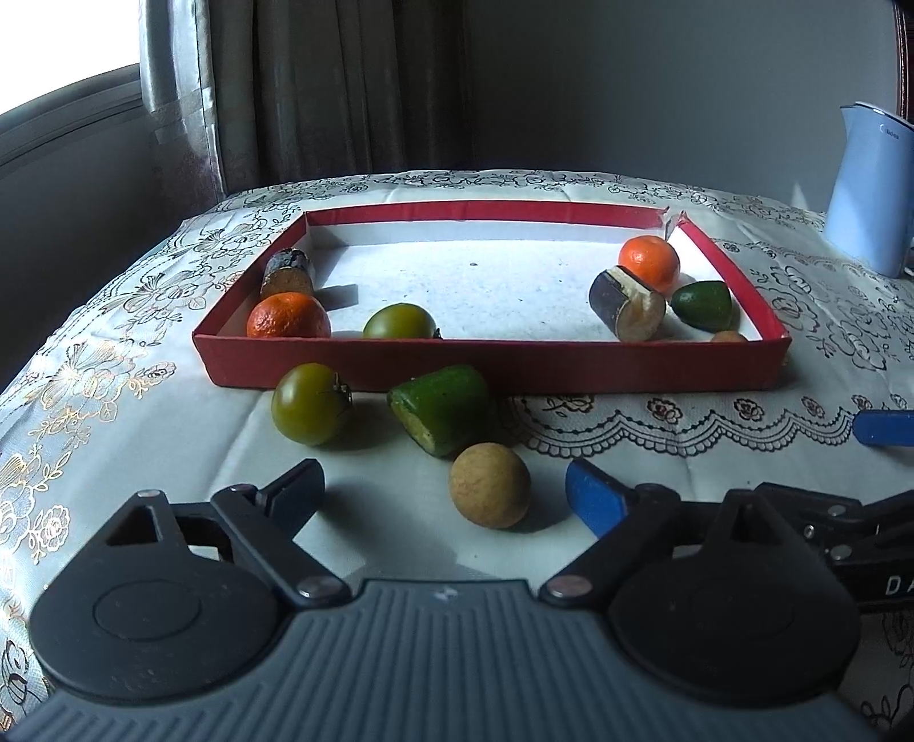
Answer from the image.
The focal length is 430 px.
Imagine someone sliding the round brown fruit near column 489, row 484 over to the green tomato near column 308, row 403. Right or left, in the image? Left.
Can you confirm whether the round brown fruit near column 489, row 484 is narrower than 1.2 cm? No.
